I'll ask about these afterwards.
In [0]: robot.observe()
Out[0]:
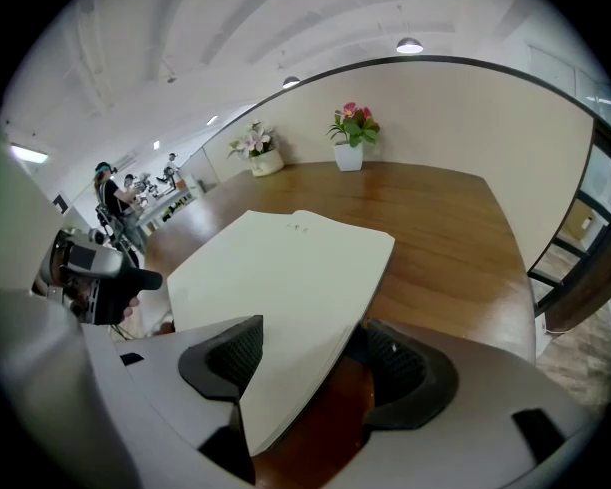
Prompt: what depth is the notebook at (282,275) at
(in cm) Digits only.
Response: 15.1

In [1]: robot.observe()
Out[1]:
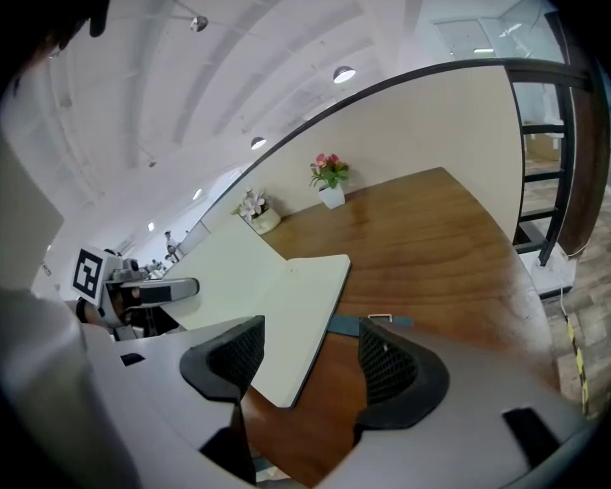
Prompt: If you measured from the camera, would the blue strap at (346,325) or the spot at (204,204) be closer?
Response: blue strap at (346,325)

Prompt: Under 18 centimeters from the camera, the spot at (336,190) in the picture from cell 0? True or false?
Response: False.

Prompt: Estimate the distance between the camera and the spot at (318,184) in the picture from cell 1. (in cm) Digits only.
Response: 52.2

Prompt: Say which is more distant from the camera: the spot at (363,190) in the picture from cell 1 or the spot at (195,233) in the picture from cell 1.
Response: spot at (195,233) in the picture from cell 1

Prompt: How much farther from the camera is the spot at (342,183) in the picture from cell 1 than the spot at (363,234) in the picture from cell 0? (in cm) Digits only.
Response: 32.0

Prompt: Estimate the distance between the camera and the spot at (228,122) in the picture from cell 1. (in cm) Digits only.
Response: 356.8

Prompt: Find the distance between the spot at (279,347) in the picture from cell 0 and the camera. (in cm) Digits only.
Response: 10.5

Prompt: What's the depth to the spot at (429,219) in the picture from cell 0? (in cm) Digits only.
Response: 16.1

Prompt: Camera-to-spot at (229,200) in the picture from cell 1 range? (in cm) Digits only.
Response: 79.9

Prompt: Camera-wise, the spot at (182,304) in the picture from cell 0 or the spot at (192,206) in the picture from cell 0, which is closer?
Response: spot at (182,304) in the picture from cell 0

